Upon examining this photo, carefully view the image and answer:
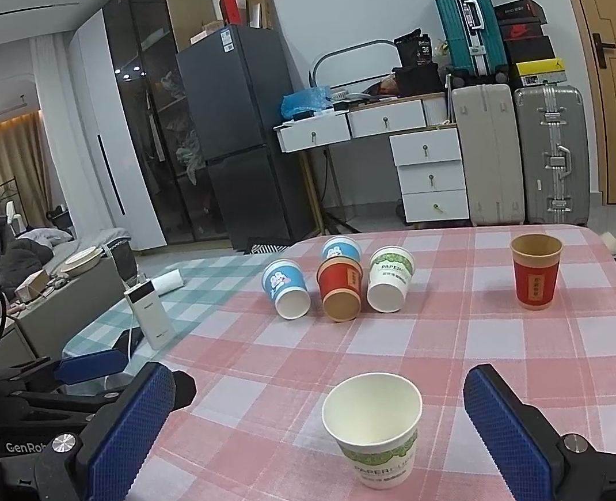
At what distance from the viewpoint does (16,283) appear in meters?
1.19

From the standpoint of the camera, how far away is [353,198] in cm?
252.2

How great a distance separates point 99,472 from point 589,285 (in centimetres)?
57.8

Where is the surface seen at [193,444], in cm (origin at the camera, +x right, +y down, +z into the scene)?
(-13.2, 21.7, 34.1)

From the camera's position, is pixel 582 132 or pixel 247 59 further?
pixel 247 59

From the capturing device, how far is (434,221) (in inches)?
73.99

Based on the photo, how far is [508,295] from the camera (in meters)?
0.45

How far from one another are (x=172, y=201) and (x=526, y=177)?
2540 millimetres

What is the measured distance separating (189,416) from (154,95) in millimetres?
2690

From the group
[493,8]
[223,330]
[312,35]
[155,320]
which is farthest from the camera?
[312,35]

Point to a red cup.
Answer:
[536,270]

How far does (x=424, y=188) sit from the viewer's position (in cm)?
179.3

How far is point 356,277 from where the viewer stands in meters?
0.53

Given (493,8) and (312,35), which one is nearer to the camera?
(493,8)

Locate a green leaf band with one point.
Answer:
(384, 456)

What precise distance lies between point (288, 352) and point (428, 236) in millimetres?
415

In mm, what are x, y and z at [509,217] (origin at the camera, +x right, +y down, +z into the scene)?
(1046, -182, 1626)

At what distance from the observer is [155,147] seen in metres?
2.60

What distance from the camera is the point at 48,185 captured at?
3.71 metres
